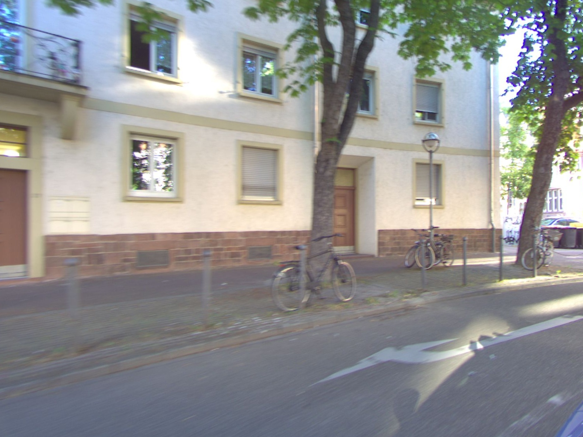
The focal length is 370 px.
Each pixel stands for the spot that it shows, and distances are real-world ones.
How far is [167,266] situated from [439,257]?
24.6ft

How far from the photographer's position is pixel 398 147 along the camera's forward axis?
13.2 meters

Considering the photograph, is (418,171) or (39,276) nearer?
(39,276)

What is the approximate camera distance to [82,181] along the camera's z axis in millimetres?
8482

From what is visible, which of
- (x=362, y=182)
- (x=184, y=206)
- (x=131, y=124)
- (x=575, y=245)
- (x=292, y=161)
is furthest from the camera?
(x=575, y=245)

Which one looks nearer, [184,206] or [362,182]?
[184,206]

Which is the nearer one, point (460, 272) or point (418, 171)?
point (460, 272)

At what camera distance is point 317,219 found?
7776 mm

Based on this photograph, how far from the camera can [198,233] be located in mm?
9901

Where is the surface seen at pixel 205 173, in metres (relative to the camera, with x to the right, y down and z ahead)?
(-2.35, -1.18, 10.10)

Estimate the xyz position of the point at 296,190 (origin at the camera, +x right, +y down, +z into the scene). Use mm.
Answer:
(157, -828, 11497)

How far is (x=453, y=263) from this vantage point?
10652 mm

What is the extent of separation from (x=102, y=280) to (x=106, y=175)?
2.36m

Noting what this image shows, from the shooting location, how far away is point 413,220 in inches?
528

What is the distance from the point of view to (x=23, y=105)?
25.8ft

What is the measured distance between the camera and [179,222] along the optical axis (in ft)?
31.8

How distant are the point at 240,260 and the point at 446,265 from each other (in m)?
5.90

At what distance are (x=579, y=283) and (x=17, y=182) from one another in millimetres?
12518

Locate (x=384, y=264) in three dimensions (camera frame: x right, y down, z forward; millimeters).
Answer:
(2708, 1303, 10629)

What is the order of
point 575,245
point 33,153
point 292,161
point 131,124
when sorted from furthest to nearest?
point 575,245 > point 292,161 > point 131,124 > point 33,153

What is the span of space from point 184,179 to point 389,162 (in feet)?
23.6

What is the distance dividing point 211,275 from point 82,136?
4.22m

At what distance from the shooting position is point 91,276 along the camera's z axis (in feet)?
27.9
